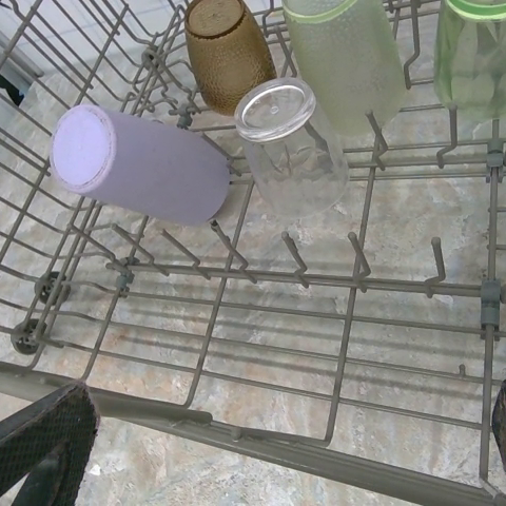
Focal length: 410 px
Query: When listing objects in order starting from the image's right edge, does the lavender plastic tumbler located at [155, 169] come before or after the gripper?
A: after B: before
Result: A: after
Query: Relative to the amber tumbler located at [228, 47], does the gripper go away from or toward it when sliding slightly right in the camera's view?
A: toward B: away from
Result: B: away from
